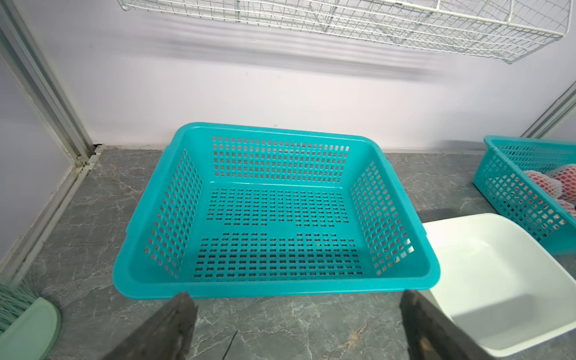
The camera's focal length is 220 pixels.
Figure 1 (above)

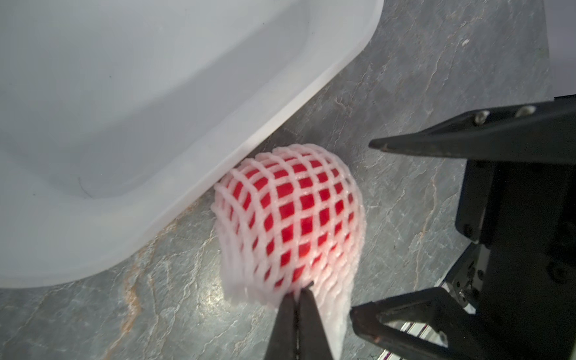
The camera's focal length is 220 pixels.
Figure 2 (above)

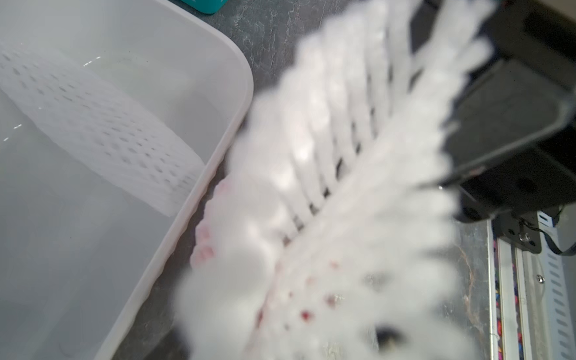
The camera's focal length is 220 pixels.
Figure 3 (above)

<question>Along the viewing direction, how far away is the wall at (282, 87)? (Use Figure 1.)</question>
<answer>0.467 m.</answer>
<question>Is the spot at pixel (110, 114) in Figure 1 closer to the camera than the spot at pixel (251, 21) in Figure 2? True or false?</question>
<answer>False.</answer>
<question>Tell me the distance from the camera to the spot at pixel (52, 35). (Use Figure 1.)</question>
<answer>0.356 m.</answer>
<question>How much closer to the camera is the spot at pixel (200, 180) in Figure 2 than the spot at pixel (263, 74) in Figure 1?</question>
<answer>0.338 m.</answer>
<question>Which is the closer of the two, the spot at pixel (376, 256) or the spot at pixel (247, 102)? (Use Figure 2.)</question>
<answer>The spot at pixel (247, 102).</answer>
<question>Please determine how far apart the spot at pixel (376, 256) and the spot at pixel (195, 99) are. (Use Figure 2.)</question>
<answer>0.236 m.</answer>
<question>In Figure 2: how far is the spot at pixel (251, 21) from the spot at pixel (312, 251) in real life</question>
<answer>0.158 m.</answer>
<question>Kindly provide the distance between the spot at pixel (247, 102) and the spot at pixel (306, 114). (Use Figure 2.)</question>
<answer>0.053 m.</answer>
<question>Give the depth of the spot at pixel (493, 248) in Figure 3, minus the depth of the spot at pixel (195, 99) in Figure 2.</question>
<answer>0.109 m.</answer>
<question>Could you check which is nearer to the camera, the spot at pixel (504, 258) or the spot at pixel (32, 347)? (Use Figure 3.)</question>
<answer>The spot at pixel (32, 347).</answer>
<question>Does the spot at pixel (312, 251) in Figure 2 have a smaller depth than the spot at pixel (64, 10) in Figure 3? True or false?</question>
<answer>True.</answer>
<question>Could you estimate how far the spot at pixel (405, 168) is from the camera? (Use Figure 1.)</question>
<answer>0.549 m.</answer>
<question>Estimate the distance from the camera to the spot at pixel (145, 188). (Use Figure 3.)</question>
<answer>0.143 m.</answer>
